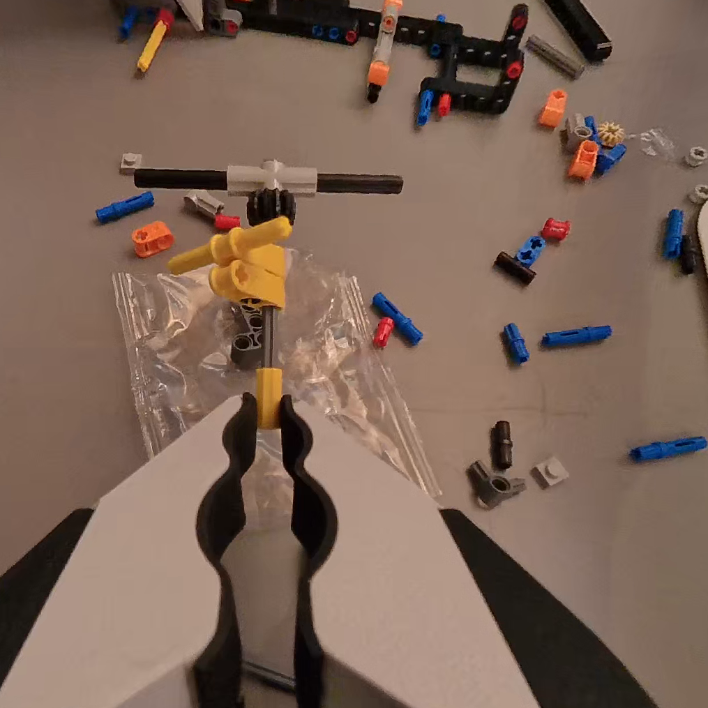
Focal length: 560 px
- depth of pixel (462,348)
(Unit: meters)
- 0.22 meters.
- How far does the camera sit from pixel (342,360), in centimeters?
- 21 centimeters.
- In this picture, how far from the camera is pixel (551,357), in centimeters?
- 22 centimeters.
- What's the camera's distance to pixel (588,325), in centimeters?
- 24 centimeters.
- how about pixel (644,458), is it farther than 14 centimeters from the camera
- Yes.
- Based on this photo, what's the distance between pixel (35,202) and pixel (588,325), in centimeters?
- 23 centimeters.
